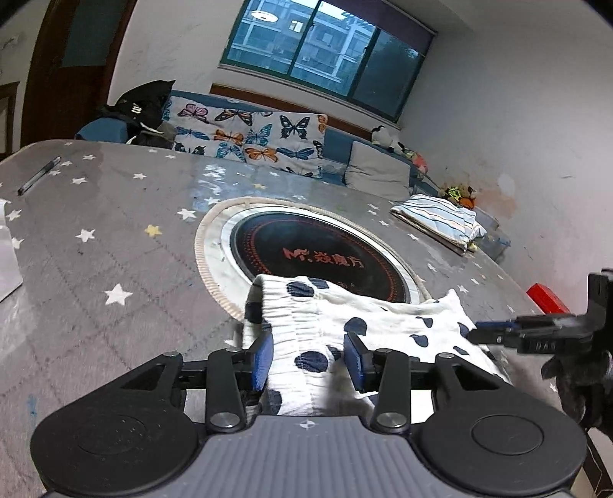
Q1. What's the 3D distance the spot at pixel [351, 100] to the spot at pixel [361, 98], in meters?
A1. 0.122 m

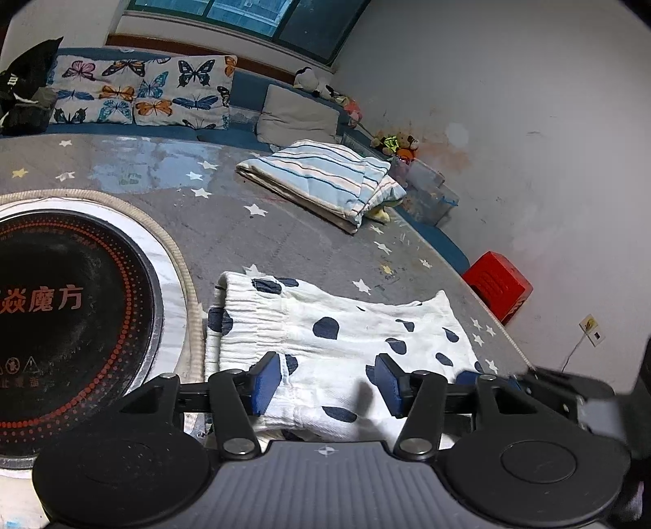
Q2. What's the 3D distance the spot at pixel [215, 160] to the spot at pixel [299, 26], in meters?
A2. 2.747 m

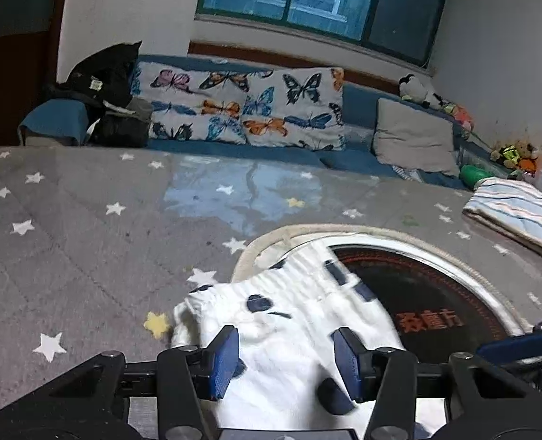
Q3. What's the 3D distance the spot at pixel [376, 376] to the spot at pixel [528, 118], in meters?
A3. 2.504 m

